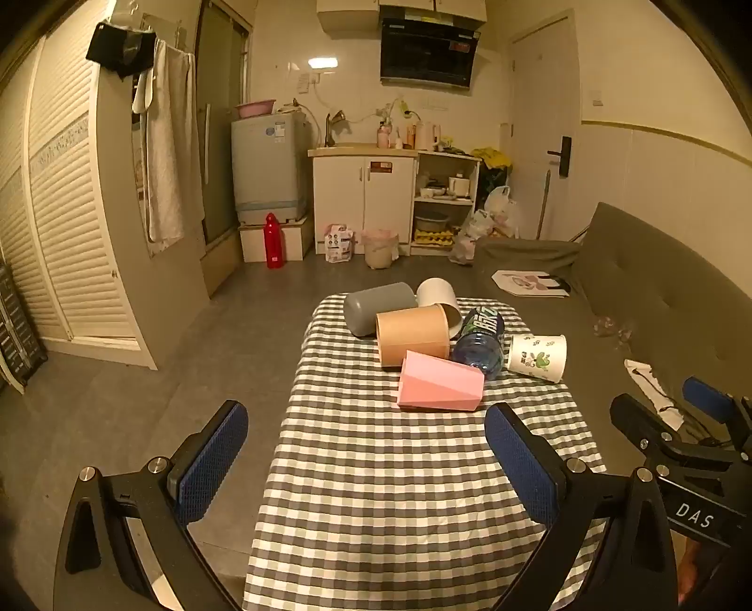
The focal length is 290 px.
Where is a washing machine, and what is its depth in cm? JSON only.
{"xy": [268, 165], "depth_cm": 164.5}
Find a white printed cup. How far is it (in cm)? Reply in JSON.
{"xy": [538, 357], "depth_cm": 34.6}
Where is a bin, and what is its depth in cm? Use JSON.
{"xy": [379, 247], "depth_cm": 182.6}
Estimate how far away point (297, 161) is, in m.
1.710
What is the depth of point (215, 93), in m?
1.212
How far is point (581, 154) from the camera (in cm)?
103.4
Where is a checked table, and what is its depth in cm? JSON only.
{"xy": [376, 494], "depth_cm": 24.3}
